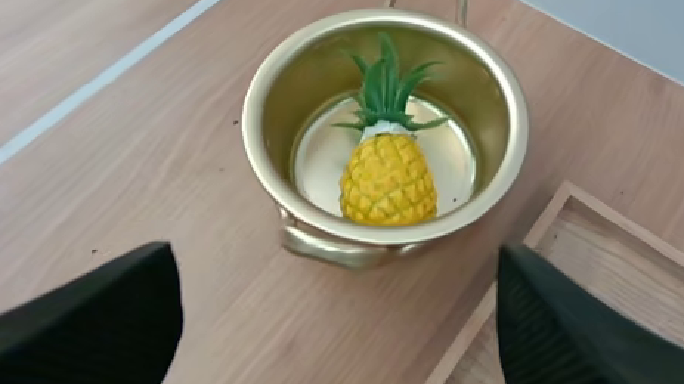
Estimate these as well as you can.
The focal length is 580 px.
From this photo, how wide is the gold pot? Answer in a sentence. The real width of the gold pot is roughly 0.161 m.
Of the gold pot and the pineapple, which lies nearer to the camera? Answer in a sentence. Between the gold pot and the pineapple, the lens is nearest to the pineapple.
Give the depth of the wooden tray relative to the camera. Answer in a sentence. The camera's distance to the wooden tray comes out to 0.351 m.
